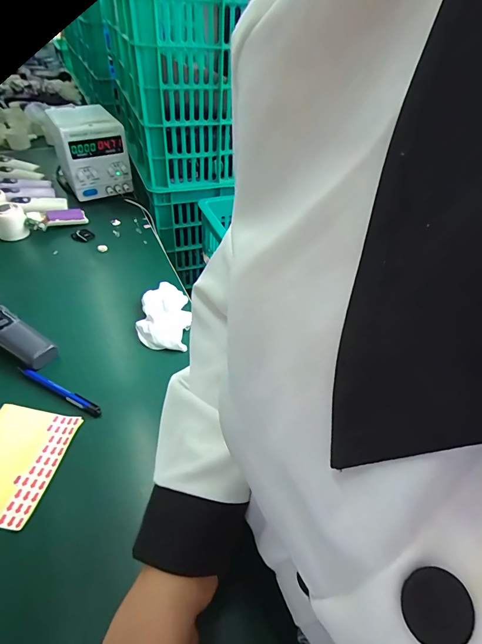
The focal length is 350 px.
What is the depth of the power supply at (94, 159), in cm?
80.4
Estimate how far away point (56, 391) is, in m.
0.44
